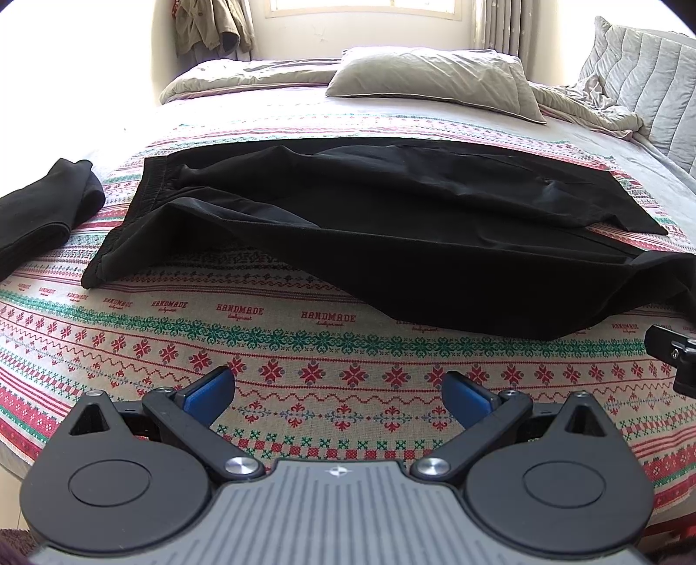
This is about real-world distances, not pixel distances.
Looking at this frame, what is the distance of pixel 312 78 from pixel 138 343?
107.5 cm

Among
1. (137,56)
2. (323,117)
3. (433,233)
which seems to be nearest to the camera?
(433,233)

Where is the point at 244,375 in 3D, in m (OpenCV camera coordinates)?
(-0.063, 0.052, 0.208)

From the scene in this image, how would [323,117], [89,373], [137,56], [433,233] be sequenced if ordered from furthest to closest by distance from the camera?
[137,56] > [323,117] > [433,233] > [89,373]

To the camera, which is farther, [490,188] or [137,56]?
[137,56]

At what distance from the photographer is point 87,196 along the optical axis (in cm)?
35.4

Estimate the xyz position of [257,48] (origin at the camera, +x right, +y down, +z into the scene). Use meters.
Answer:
(-0.620, -1.908, 1.896)

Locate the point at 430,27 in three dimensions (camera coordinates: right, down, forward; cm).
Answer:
(68.3, -200.8, 172.9)

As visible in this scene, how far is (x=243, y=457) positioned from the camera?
0.209ft

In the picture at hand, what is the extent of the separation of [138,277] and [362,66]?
84.8 centimetres

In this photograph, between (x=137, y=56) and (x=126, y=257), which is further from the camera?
(x=137, y=56)

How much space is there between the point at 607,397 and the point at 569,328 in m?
0.069

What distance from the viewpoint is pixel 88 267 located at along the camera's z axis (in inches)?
10.29

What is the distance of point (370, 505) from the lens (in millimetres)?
50

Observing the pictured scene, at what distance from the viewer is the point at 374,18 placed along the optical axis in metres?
1.755

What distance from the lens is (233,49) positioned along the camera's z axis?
1.696 meters

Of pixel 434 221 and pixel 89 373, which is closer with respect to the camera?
pixel 89 373

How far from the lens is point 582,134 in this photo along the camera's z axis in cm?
68.2

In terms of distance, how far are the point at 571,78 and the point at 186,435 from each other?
2486 mm

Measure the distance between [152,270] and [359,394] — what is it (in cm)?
22.2

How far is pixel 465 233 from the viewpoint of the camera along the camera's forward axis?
29.2cm

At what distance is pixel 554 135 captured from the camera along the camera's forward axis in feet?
2.063

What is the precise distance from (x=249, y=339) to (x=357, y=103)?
0.700 metres
